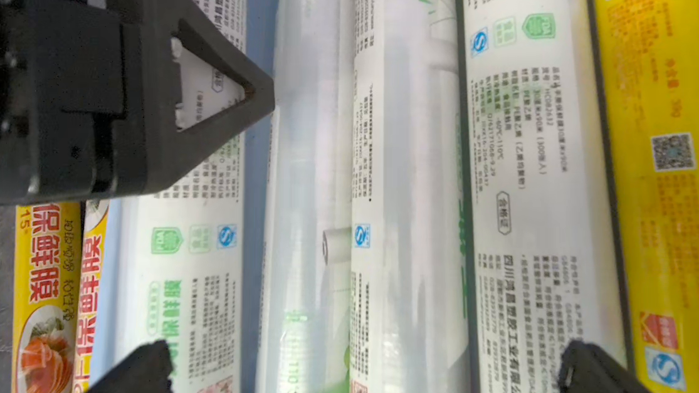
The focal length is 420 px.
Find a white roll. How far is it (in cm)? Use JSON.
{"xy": [407, 261], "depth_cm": 15.6}
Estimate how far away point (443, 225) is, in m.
0.16
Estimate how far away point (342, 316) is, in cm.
17.5
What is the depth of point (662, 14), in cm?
14.0
